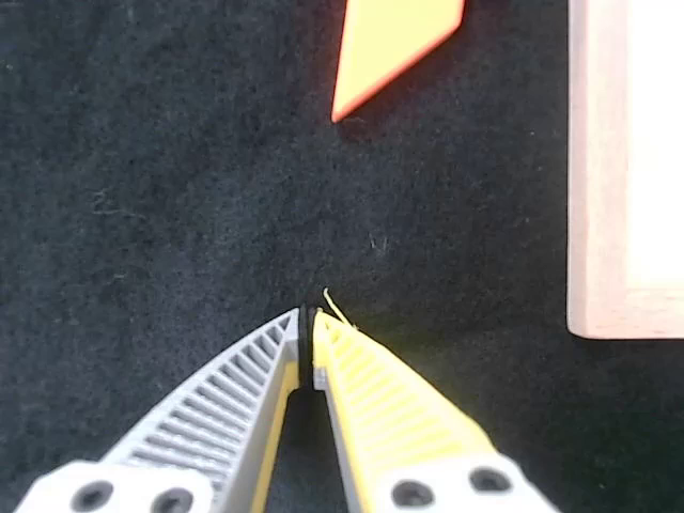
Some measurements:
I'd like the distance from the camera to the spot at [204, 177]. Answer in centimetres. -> 11.0
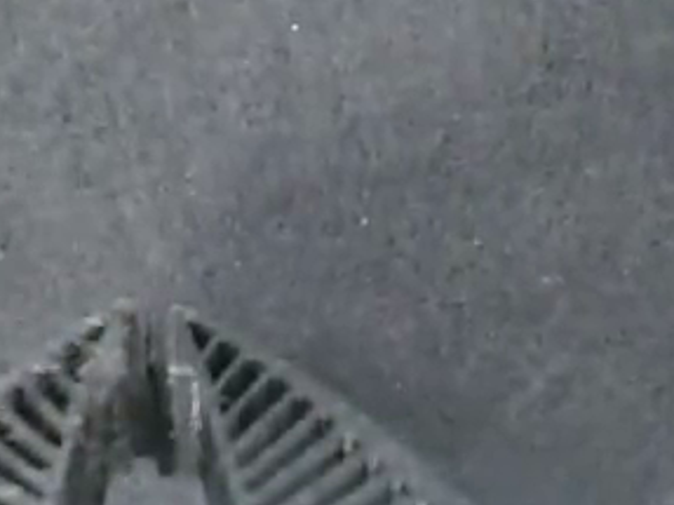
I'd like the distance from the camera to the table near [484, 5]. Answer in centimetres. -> 14.8
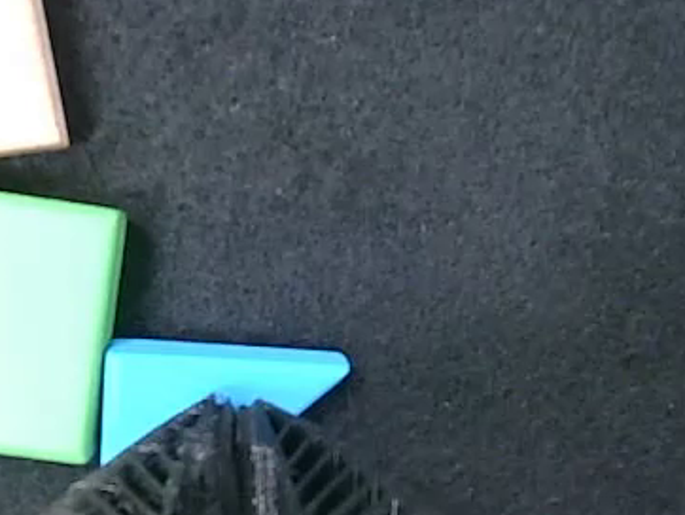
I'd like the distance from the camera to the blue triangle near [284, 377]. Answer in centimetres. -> 12.2
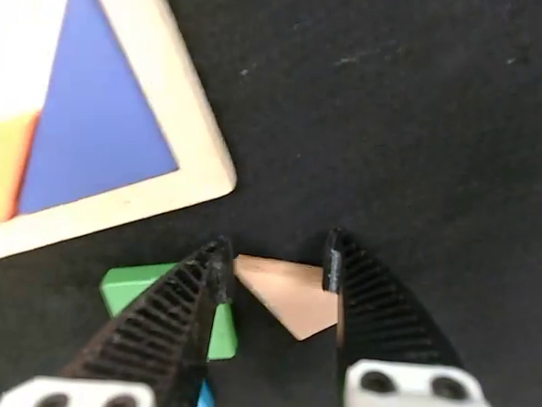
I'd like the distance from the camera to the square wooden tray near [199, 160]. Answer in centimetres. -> 11.1
